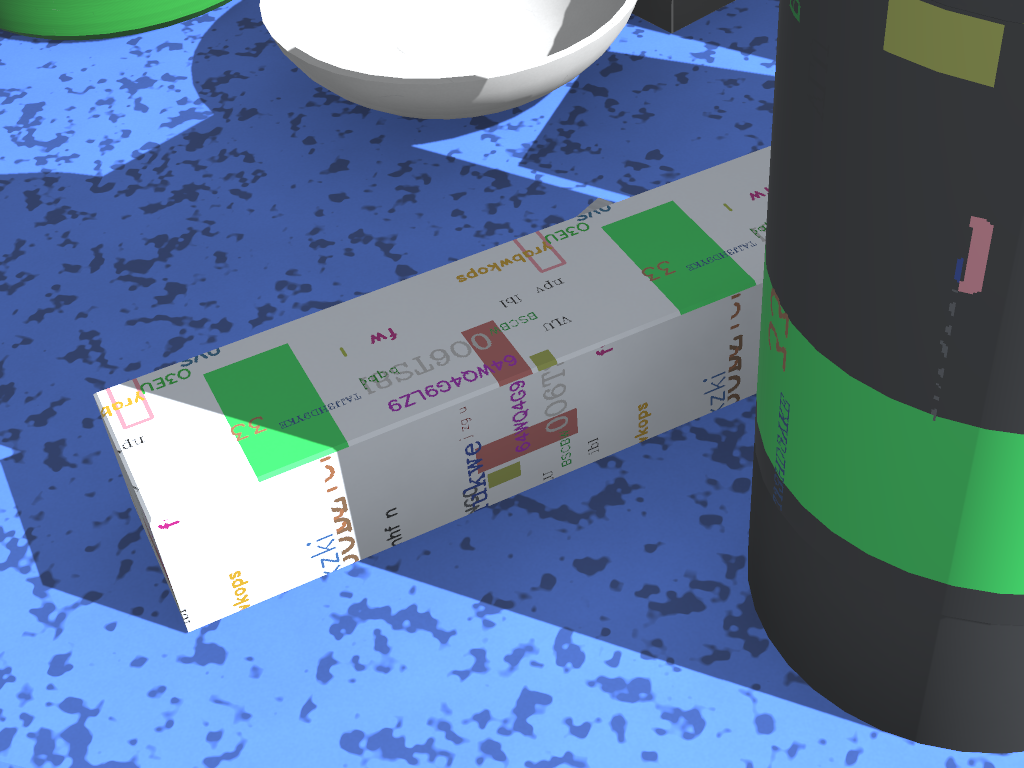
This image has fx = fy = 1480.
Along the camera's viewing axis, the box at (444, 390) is 315 mm out.
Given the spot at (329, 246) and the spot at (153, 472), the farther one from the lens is the spot at (329, 246).
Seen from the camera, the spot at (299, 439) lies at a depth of 308 mm.
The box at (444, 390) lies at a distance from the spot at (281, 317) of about 93 mm.
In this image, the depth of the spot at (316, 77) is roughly 433 mm.
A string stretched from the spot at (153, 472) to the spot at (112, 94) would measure 218 mm.
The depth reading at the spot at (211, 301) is 401 mm.
